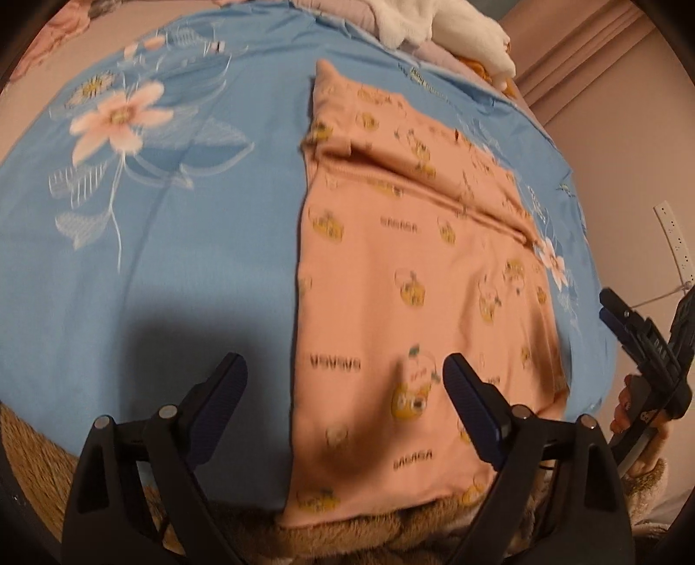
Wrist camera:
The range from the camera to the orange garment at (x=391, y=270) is 169 mm.
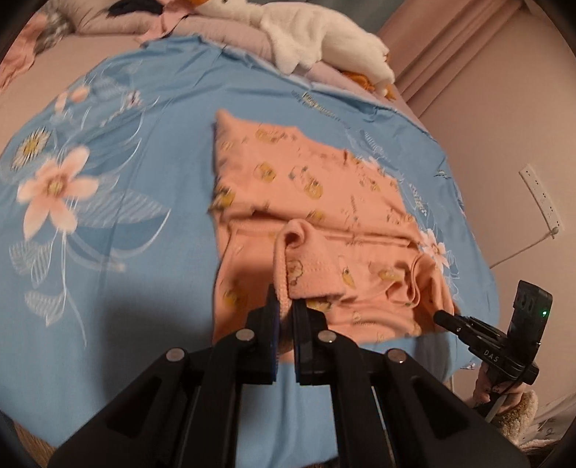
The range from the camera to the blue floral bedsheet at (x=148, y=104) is 216 mm.
